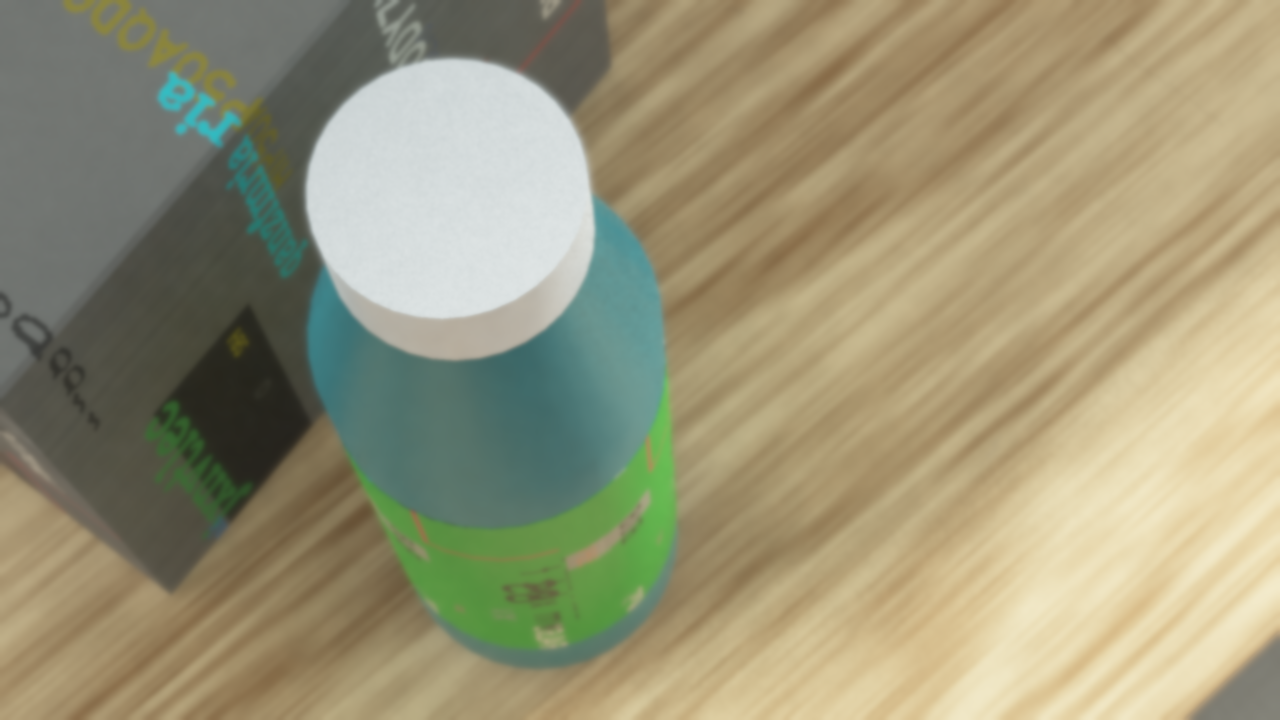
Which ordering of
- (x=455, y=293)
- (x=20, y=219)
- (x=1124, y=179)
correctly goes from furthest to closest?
(x=1124, y=179)
(x=20, y=219)
(x=455, y=293)

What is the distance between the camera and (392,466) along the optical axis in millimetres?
286

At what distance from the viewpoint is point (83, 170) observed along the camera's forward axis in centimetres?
30.1

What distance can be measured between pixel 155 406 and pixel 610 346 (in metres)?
0.084

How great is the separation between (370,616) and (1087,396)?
0.399 feet

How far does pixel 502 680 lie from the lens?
1.241 ft

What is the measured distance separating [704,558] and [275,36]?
121mm

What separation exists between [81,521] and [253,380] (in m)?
0.042

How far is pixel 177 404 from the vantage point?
0.339 metres

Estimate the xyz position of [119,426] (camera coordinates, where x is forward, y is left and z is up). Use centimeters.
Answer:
(32.7, 7.1, -0.9)

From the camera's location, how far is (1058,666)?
1.234 feet

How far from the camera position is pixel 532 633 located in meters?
0.354

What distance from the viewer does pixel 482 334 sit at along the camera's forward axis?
255 mm

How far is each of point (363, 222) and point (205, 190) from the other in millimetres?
60

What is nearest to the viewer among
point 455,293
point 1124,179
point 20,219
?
point 455,293

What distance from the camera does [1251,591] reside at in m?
0.379

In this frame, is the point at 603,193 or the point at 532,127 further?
the point at 603,193

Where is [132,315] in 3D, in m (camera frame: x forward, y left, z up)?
(0.310, 0.066, 0.006)

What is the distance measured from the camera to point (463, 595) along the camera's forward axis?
33.8cm

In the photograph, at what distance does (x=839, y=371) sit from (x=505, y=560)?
0.318ft

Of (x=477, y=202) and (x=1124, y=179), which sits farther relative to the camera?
(x=1124, y=179)

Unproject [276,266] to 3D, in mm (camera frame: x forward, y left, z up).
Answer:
(340, 52, 13)
